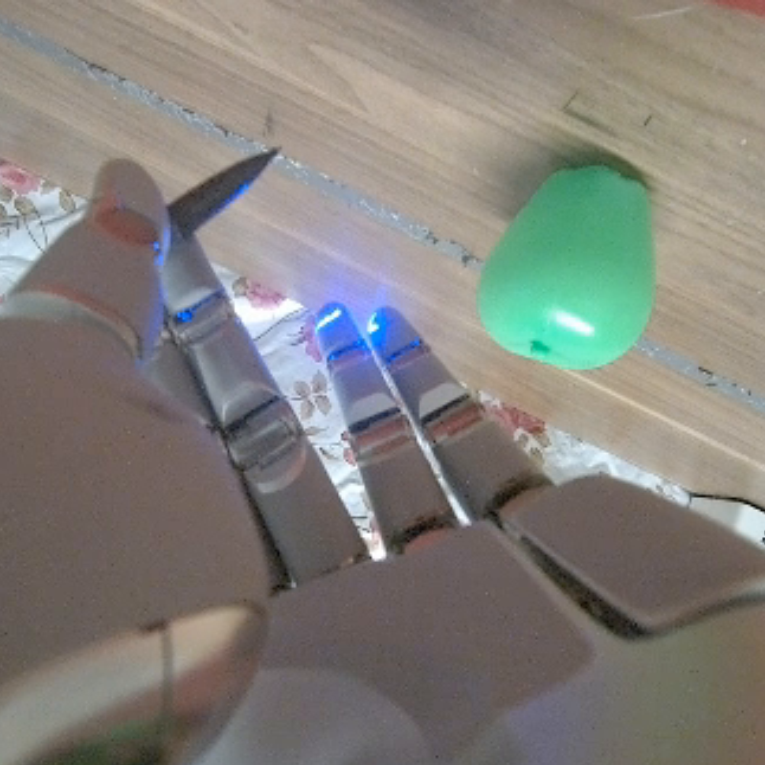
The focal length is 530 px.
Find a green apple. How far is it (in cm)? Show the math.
Pixel: (571, 266)
Opposite edges: (508, 233), (652, 305)
Span in pixels = sqrt((652 - 508)^2 + (305 - 233)^2) = 161 px
Actual span: about 6.2 cm
Depth = focal length * actual span / span in pixels = 530 * 6.2 / 161 = 20.4 cm
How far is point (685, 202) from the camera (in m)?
0.218
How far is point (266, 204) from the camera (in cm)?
38.8
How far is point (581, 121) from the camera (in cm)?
20.3
